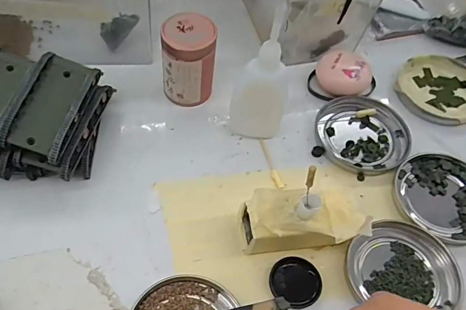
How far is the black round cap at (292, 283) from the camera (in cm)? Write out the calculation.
Opposite edges: (269, 283), (322, 283)
Physical span ~ 3.8 cm
Apparent span = 322 - 269 = 53 px
Focal length ~ 380 px
Distance from the camera = focal length * physical span / apparent span = 380 * 3.8 / 53 = 27.2 cm
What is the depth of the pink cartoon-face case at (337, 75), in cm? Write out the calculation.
Opposite edges: (307, 82), (375, 82)
Physical span ~ 6.3 cm
Apparent span = 375 - 307 = 68 px
Distance from the camera = focal length * physical span / apparent span = 380 * 6.3 / 68 = 35.2 cm
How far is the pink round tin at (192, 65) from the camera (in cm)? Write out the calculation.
Opposite edges: (189, 12), (189, 107)
Physical span ~ 8.2 cm
Apparent span = 107 - 12 = 95 px
Distance from the camera = focal length * physical span / apparent span = 380 * 8.2 / 95 = 32.8 cm
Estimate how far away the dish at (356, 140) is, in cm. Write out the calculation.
Opposite edges: (314, 134), (410, 134)
Physical span ~ 8.4 cm
Apparent span = 410 - 314 = 96 px
Distance from the camera = focal length * physical span / apparent span = 380 * 8.4 / 96 = 33.2 cm
